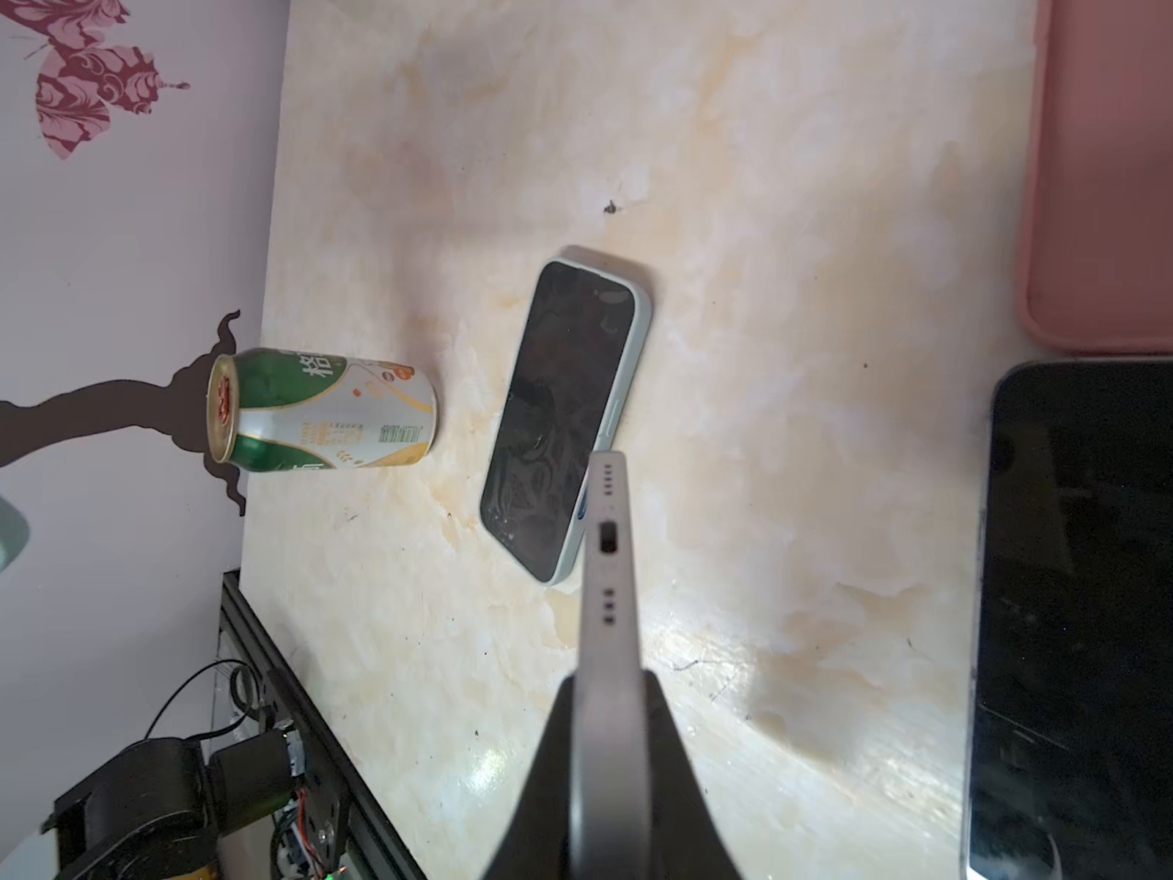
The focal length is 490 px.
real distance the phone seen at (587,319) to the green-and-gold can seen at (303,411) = 6.4in
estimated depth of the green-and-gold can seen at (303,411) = 10.5in
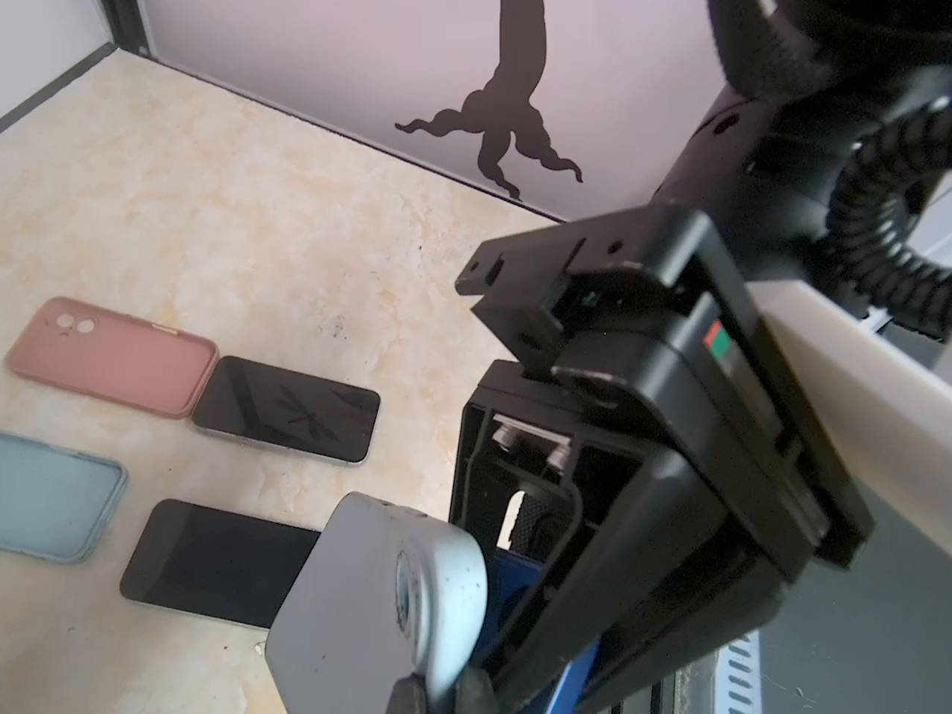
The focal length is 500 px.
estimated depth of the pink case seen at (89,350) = 16.6in
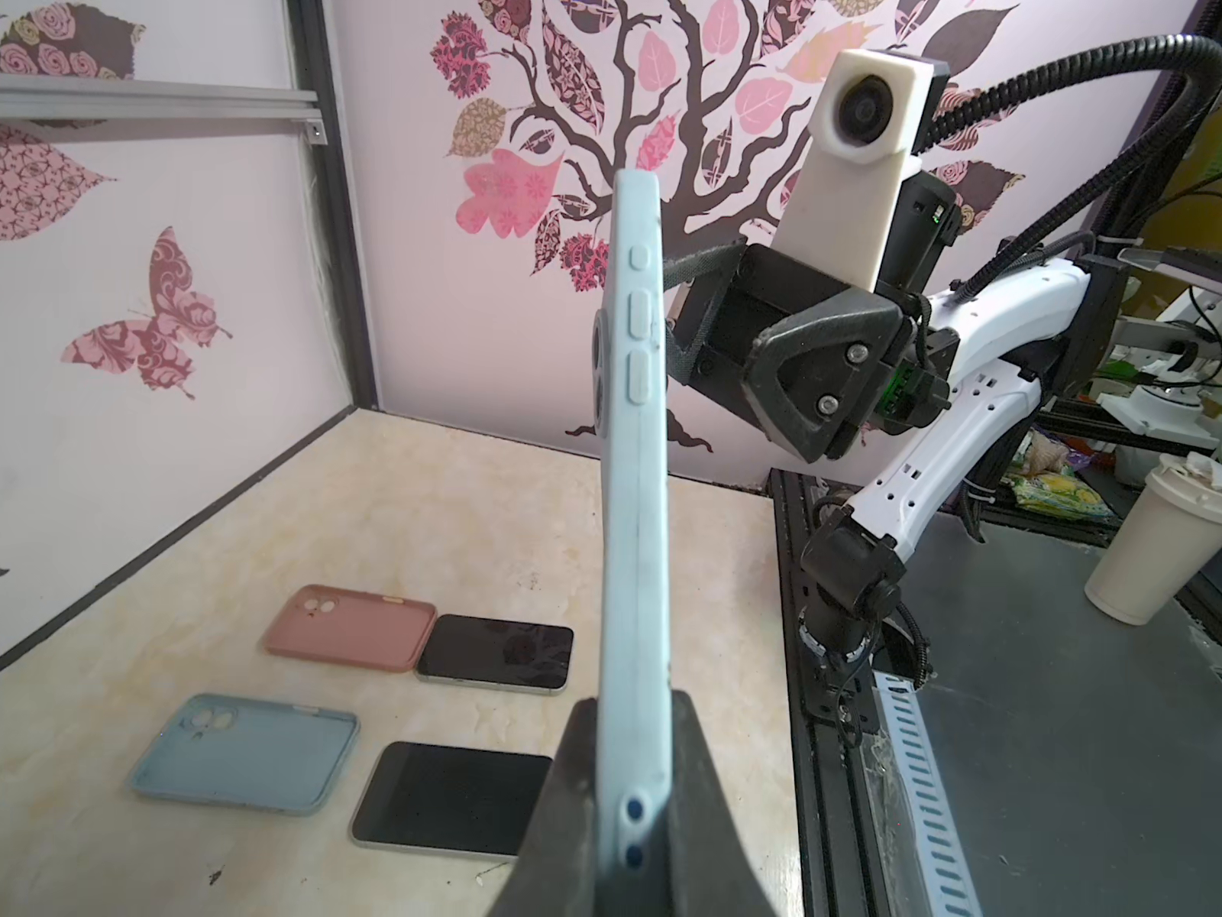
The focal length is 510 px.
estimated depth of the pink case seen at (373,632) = 20.5in
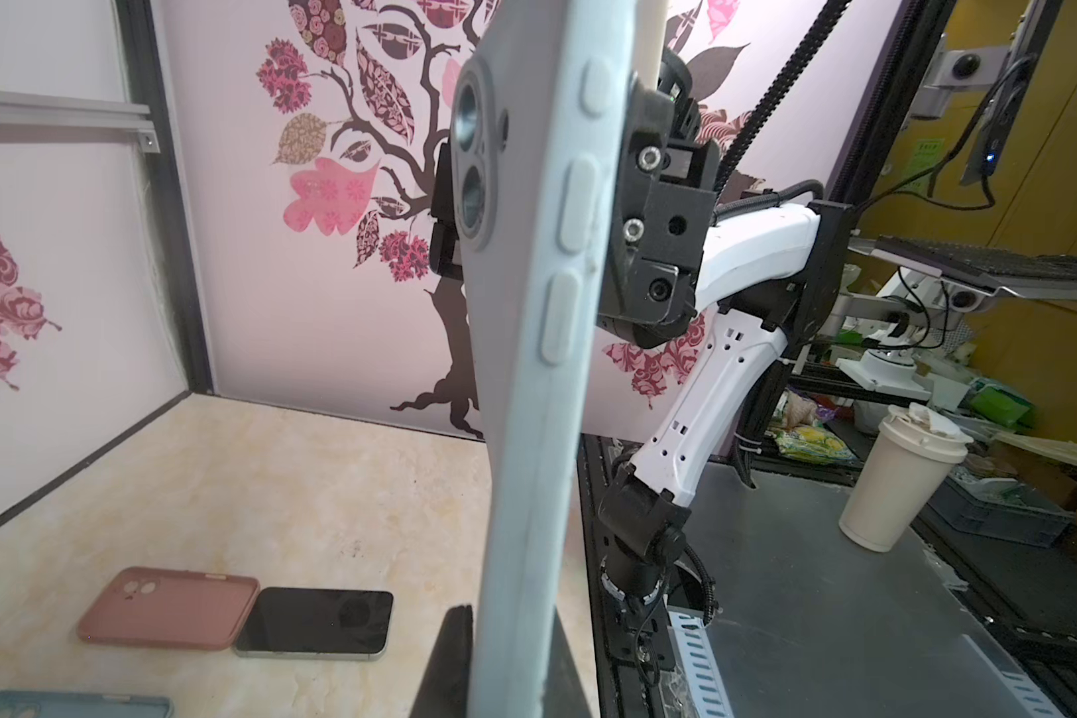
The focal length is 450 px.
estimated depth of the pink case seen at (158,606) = 18.2in
